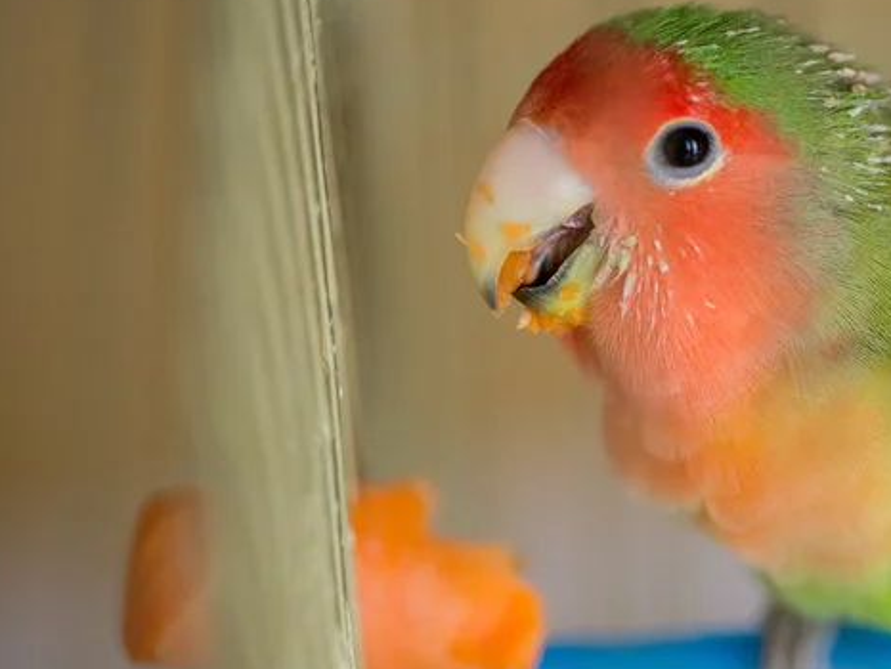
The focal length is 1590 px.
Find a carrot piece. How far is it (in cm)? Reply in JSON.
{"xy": [402, 601], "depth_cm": 17.9}
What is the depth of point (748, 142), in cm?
16.8
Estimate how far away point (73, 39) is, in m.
0.22
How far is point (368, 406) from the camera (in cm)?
21.6
